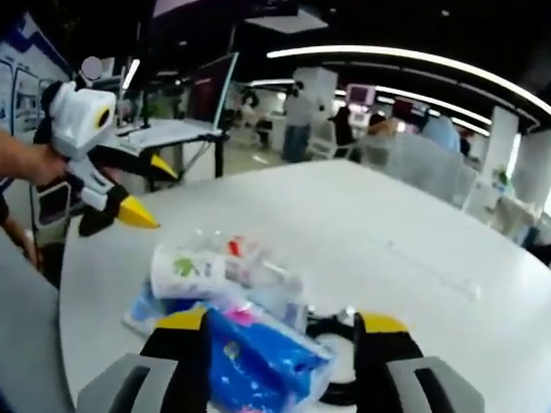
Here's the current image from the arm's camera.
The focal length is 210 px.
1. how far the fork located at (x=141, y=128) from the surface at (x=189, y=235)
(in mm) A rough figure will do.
not found
2. Does the gap between the lens and the blue packet located at (x=261, y=362) exceed 200 millimetres? (yes/no)
no
